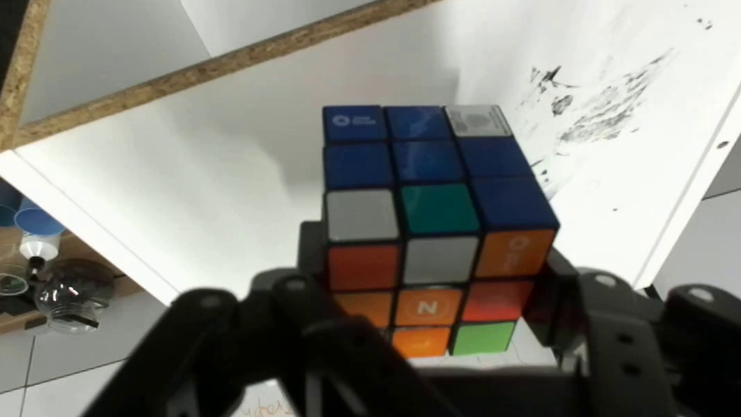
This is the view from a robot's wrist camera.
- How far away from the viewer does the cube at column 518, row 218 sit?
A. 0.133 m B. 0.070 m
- A. 0.133 m
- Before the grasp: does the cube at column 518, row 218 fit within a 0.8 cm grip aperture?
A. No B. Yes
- A. No
